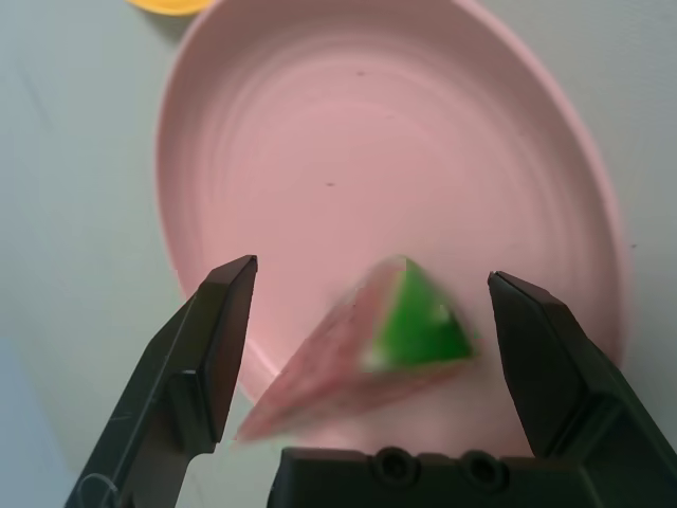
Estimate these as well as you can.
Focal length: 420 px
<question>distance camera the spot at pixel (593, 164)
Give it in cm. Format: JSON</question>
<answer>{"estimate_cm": 11.0}</answer>
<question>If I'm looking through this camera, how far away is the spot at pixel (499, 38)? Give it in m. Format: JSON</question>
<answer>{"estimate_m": 0.111}</answer>
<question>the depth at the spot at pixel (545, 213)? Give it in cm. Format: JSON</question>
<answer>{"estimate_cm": 12.3}</answer>
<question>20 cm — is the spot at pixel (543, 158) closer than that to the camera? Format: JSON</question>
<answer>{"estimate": true}</answer>
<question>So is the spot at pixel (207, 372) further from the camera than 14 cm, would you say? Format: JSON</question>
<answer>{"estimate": false}</answer>
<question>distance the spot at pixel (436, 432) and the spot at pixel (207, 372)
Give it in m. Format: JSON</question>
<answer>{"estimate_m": 0.116}</answer>
